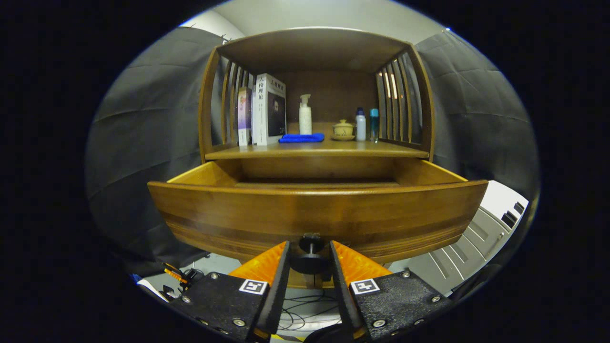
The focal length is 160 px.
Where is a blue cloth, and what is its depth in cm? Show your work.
Pixel: (291, 138)
Edge pixels: (280, 138), (324, 137)
Span in pixels = √((324 - 280)² + (138 - 137)²) = 44 px
Physical span ≈ 14.6 cm
Distance = focal length × physical span / span in pixels = 160 × 14.6 / 44 = 53.1 cm
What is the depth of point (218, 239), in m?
0.16
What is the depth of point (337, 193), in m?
0.13
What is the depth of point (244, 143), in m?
0.48
